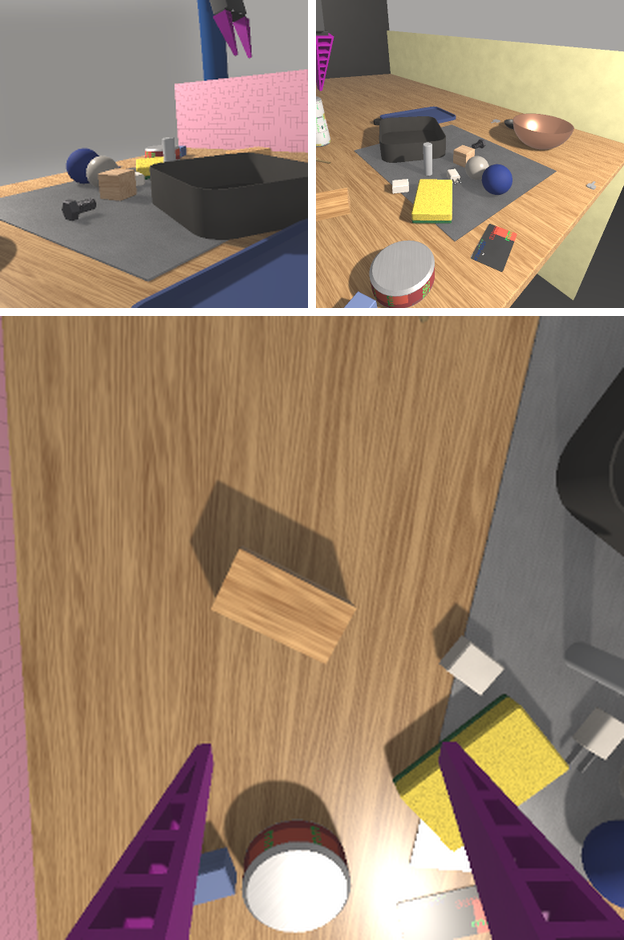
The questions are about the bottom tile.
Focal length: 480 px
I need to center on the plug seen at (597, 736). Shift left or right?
Right.
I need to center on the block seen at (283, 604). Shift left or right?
Left.
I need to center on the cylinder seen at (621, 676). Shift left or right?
Right.
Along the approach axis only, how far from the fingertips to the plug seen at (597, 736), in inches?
About 6.8 in.
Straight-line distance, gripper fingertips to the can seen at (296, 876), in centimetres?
About 27.7 cm.
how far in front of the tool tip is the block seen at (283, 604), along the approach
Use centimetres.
About 18.3 cm.
